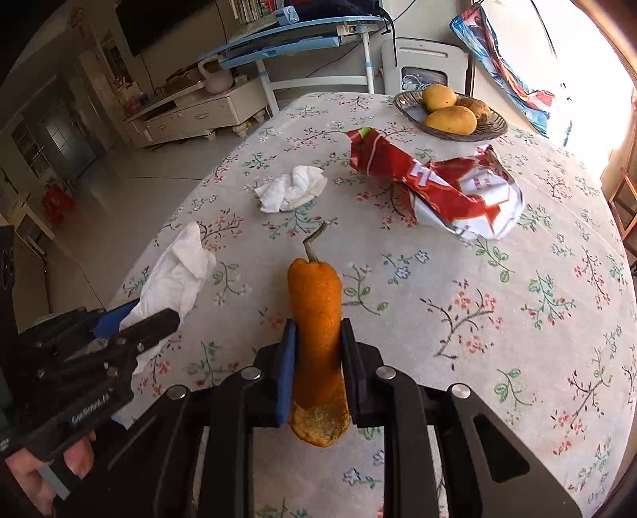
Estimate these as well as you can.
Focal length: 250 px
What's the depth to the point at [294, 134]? Estimated at 26.9 centimeters.
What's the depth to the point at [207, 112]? Estimated at 114.7 centimeters.
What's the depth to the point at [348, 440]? Estimated at 10.0 centimeters.
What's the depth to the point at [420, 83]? Estimated at 75.9 centimeters.
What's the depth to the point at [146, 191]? Estimated at 125.3 centimeters.
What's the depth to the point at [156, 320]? Estimated at 12.8 centimeters.
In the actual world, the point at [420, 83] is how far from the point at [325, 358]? ~114.3 centimeters
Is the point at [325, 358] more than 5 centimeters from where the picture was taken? yes
